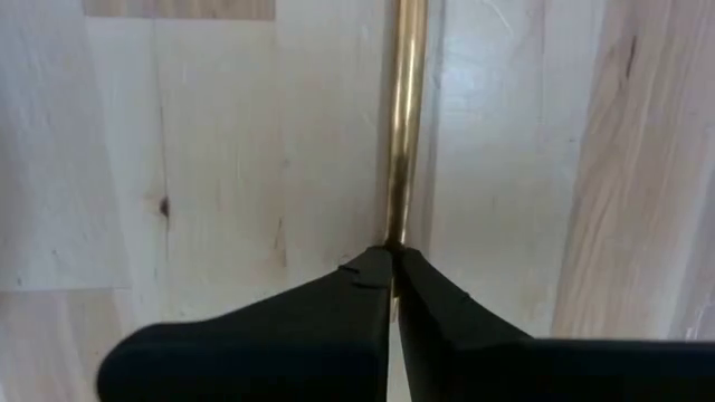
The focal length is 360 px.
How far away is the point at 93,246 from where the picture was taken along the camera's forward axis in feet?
0.332

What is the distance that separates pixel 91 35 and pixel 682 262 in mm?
184

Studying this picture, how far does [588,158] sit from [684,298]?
0.064 meters

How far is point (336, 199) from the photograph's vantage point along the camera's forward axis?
103 mm

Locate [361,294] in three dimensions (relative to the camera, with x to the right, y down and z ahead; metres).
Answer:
(0.000, 0.017, 0.066)

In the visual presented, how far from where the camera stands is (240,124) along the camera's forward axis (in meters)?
0.096

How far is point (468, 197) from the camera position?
0.348 ft

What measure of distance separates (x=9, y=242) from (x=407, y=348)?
0.364 feet

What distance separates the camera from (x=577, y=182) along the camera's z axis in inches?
4.23

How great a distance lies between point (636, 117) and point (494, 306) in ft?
0.229

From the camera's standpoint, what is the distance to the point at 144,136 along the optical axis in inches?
3.73

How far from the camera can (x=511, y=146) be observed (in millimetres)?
103

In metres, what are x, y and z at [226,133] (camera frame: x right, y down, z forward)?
(-0.035, -0.018, 0.096)

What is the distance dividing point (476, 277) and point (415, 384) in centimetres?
4.4

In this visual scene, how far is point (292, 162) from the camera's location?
99mm

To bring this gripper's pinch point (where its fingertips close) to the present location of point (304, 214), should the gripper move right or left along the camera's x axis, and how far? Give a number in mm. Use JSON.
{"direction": "left", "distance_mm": 26}

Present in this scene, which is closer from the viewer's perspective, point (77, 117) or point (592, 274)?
point (77, 117)

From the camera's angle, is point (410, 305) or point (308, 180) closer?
point (410, 305)

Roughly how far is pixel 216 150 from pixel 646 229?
132 millimetres

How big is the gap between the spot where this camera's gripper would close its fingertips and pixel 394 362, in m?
0.036

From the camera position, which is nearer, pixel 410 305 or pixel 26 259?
pixel 410 305

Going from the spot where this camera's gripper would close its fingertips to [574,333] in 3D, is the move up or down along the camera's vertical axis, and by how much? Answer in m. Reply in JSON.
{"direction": "down", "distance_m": 0.026}

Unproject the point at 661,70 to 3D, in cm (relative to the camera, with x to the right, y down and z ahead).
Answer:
(8.5, -3.7, 10.1)

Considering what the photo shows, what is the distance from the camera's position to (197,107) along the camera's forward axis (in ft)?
0.308

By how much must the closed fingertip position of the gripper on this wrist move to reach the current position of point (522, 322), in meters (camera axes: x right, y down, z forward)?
(0.043, 0.021, 0.010)
